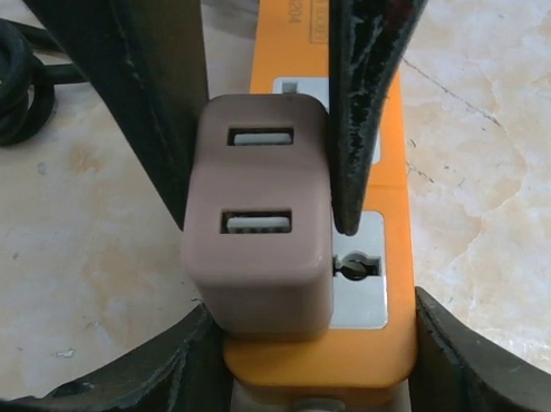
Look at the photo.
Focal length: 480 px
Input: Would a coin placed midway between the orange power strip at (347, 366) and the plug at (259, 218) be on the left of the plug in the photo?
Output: no
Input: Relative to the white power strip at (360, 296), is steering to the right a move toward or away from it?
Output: toward
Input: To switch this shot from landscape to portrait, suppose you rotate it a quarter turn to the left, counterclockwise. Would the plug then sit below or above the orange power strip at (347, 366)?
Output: below
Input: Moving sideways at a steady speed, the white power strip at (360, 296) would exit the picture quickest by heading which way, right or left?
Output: right
